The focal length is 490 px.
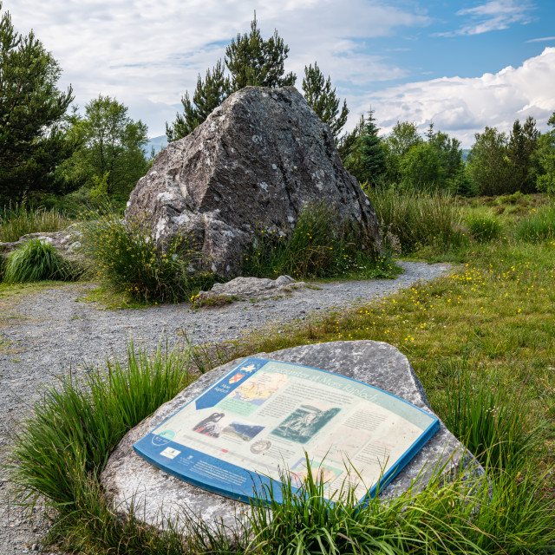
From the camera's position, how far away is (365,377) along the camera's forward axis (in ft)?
8.23

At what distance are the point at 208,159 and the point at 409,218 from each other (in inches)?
182

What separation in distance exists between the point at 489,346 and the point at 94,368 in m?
3.16

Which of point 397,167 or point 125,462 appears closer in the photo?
point 125,462

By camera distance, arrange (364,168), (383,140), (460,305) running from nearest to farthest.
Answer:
(460,305) → (364,168) → (383,140)

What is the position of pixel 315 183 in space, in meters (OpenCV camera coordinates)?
(0.64, -1.58, 8.28)

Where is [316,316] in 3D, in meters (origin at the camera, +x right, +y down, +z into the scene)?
(0.41, 0.42, 5.23)

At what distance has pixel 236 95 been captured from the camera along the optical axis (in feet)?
25.7

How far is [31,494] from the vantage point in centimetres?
220

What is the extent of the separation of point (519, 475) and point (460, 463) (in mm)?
416

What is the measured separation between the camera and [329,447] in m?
1.88

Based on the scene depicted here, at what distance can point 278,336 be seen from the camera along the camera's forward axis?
4523 millimetres

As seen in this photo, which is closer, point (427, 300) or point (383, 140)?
point (427, 300)

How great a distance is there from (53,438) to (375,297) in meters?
4.51

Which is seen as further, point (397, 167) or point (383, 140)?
point (383, 140)

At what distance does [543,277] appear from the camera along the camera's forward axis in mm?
6438

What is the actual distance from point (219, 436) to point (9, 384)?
2.40 meters

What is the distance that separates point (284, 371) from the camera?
2428 mm

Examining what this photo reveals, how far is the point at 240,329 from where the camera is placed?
16.2 ft

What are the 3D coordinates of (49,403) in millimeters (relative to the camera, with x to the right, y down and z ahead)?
(-1146, 635, 2475)

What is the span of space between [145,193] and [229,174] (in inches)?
60.5

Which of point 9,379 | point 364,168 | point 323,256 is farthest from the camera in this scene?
point 364,168

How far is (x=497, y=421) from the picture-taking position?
220 cm
